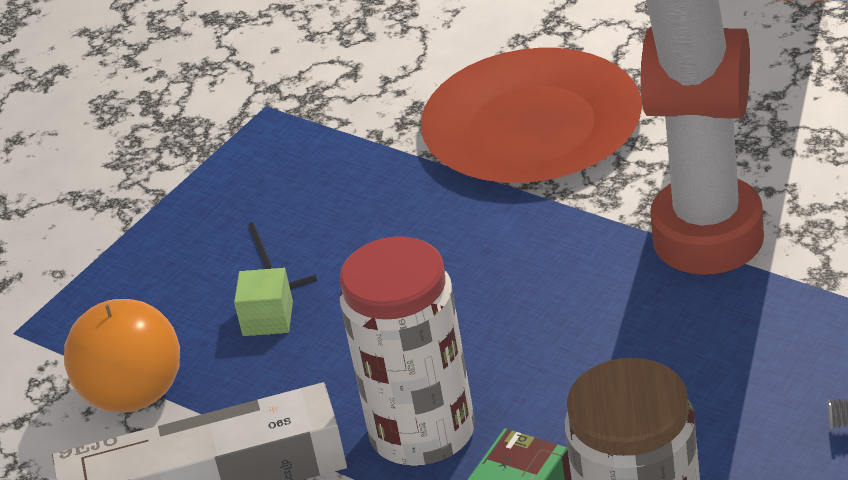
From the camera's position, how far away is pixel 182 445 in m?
1.47

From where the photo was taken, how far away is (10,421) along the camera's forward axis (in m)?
1.57

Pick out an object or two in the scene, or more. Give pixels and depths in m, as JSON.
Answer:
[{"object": "plate", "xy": [531, 115], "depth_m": 1.750}, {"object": "jar", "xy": [406, 350], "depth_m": 1.411}]

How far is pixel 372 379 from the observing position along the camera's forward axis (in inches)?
56.52

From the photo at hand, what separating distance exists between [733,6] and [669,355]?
41.1 cm

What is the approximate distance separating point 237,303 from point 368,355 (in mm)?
191

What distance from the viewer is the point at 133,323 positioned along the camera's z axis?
59.99 inches

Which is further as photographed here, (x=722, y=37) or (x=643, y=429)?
(x=722, y=37)

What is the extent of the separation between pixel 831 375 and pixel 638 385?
0.680 feet

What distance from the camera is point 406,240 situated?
1.43 m

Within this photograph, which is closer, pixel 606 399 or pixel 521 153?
pixel 606 399

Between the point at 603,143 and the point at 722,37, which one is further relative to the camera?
the point at 603,143

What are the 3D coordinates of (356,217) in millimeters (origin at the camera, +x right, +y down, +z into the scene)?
(-50, -17, 1690)

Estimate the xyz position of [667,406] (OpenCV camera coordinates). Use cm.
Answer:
(14.3, 9.8, 132.7)

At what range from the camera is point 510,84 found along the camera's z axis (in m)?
1.78

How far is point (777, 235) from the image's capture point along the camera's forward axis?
63.38 inches

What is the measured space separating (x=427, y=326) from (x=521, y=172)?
30.7 centimetres

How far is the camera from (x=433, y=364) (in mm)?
1425
